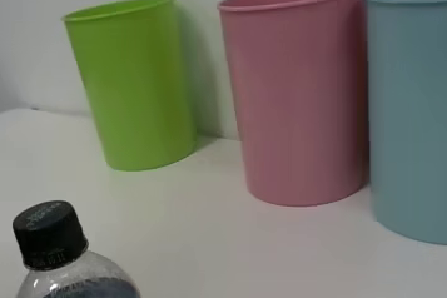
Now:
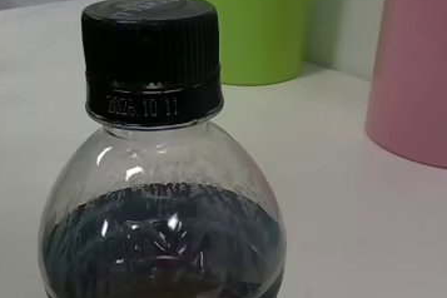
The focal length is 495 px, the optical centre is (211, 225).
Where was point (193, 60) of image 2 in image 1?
[66, 234]
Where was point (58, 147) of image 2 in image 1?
[11, 254]
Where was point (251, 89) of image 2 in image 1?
[158, 170]
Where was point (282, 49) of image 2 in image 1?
[175, 134]
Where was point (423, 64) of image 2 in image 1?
[267, 138]
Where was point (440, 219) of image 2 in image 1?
[300, 248]
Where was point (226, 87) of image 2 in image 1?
[138, 172]
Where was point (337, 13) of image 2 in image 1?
[214, 95]
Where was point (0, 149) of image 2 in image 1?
out of view
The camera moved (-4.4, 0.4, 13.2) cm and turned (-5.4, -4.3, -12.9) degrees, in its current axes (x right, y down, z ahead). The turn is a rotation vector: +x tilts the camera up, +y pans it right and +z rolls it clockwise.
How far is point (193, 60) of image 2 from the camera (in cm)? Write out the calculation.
Match in image 1: (66, 234)
Lens distortion: small
Corrected for the turn = (66, 234) rotated by (5.4, 4.3, 12.9) degrees = (111, 160)
Shift in y = 160 - 60 = 100 px
Pixels from centre = 160 - 225 = -65 px
Depth = (focal length * move down - pixels from centre * move ahead) / shift = (495 * 0.4 - (-65) * 13.2) / 100 = (198 - (-858)) / 100 = 1056 / 100 = 10.6 cm
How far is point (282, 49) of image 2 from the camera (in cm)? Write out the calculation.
Match in image 1: (175, 134)
Lens distortion: small
Corrected for the turn = (175, 134) rotated by (5.4, 4.3, 12.9) degrees = (239, 84)
Shift in x = 239 - 282 = -43 px
Pixels from centre = 239 - 211 = 28 px
Depth = (focal length * move right - pixels from centre * move ahead) / shift = (495 * (-4.4) - 28 * 13.2) / (-43) = (-2178 - 369.6) / (-43) = -2547.6 / (-43) = 59.2 cm
